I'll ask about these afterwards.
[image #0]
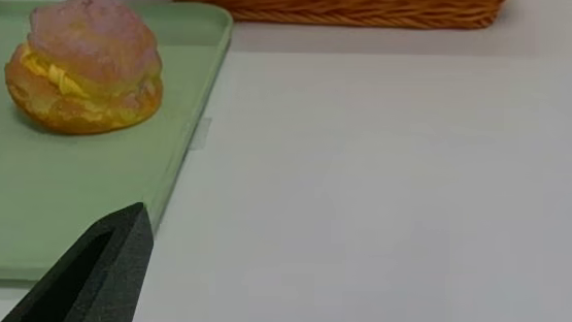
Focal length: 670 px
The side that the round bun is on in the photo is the left.
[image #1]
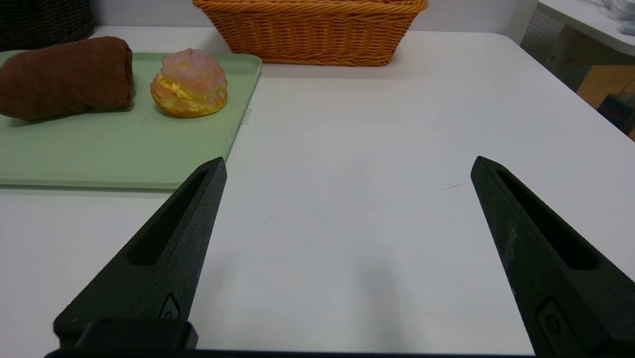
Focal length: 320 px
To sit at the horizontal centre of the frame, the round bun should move right.
